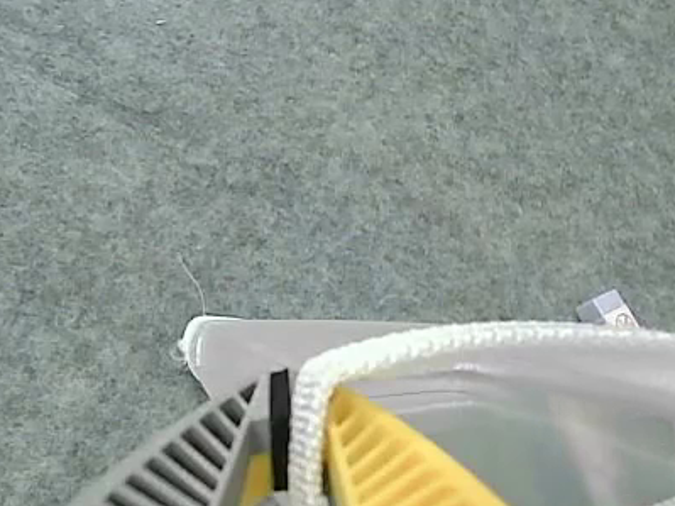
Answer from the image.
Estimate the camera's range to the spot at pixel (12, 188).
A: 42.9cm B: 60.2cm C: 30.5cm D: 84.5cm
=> C
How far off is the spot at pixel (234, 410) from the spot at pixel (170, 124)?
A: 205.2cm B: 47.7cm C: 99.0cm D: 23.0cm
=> D
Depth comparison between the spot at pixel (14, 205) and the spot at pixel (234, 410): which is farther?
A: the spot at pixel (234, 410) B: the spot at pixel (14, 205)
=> B
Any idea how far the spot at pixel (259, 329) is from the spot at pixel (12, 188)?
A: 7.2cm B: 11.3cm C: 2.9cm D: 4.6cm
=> B
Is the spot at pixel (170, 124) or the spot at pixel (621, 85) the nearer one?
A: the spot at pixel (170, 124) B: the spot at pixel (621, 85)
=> A
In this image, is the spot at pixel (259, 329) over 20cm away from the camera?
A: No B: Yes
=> B
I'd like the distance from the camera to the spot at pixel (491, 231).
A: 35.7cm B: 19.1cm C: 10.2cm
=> A
